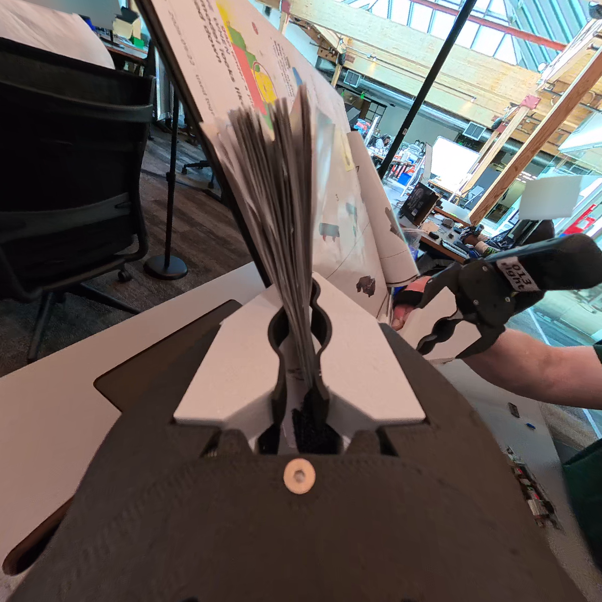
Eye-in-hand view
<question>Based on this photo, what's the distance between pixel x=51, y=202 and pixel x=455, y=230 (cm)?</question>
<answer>Close to 288.2 centimetres.</answer>
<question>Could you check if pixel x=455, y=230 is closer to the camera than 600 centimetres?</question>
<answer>Yes</answer>
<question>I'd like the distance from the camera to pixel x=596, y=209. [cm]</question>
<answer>Somewhere near 393.4 centimetres.</answer>
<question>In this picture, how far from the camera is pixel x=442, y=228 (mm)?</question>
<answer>Close to 2349 millimetres.</answer>
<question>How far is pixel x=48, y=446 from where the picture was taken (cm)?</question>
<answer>Pixel x=48, y=446 sits about 24.9 centimetres away.</answer>
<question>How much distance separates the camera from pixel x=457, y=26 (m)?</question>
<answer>It's 1.269 metres away.</answer>
